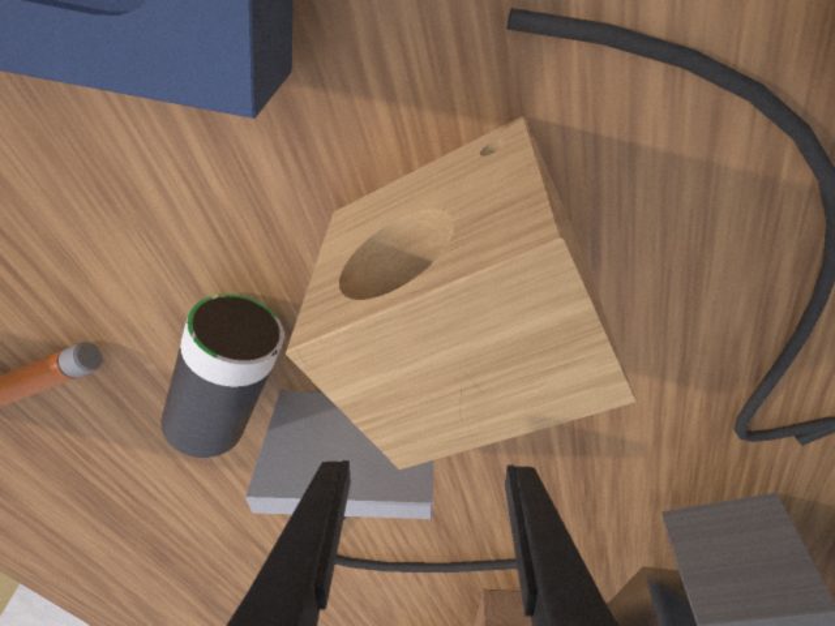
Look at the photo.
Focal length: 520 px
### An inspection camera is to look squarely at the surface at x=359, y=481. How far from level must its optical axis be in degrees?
0

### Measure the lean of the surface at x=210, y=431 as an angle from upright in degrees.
75

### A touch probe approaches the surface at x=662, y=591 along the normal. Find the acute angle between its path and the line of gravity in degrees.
90

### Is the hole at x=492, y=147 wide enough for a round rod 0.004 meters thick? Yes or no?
yes

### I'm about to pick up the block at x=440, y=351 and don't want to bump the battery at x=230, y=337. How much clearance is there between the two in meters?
0.039

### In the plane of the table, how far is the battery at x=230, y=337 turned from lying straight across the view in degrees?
64

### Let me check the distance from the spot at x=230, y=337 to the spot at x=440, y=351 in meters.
0.092

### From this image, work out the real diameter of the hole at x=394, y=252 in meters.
0.033

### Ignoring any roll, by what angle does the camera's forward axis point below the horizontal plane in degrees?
50

